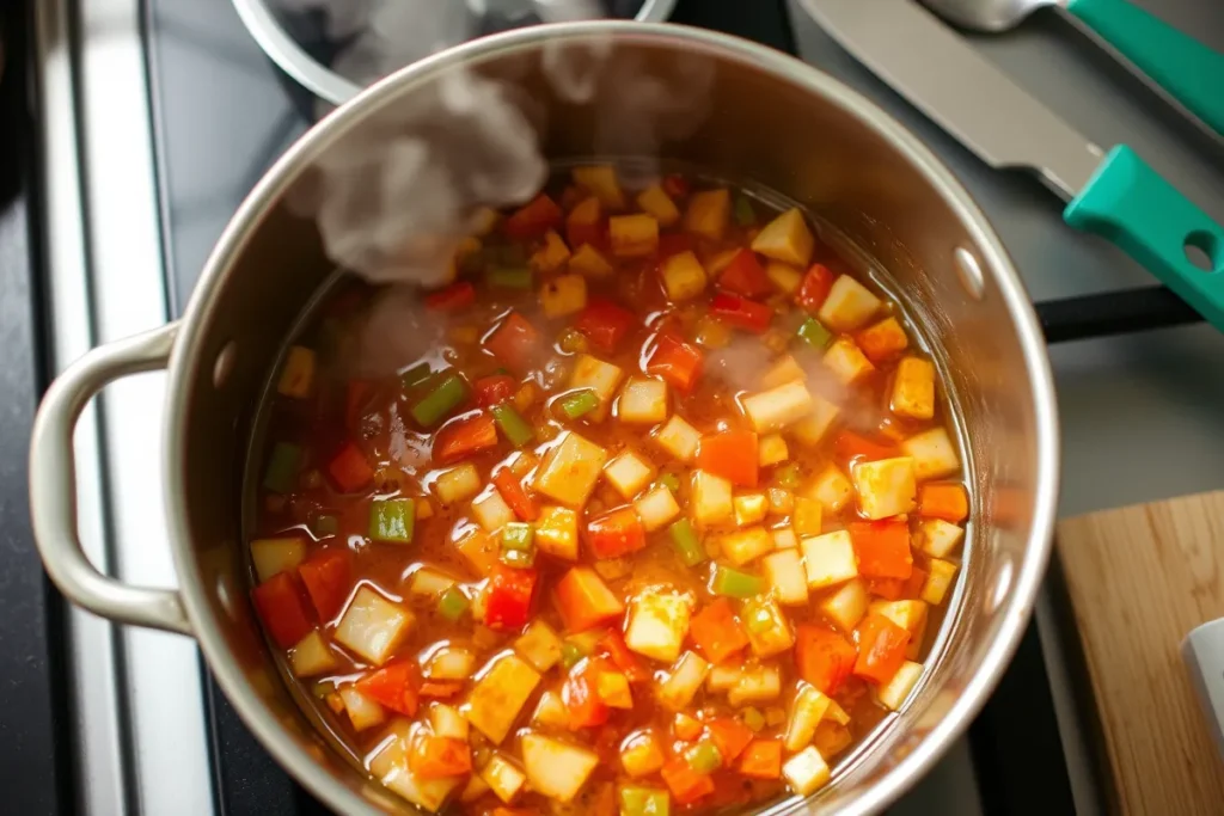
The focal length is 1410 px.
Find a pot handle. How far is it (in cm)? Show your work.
Position in the image: (63, 486)
Edges: (86, 354), (96, 613)
Apparent span = √((96 - 86)² + (613 - 354)²) = 259 px
True span ≈ 7.8 cm
Depth = focal length × true span / apparent span = 1410 × 7.8 / 259 = 42.5 cm
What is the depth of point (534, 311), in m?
0.535
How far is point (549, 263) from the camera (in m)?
0.538
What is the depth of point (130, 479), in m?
0.503
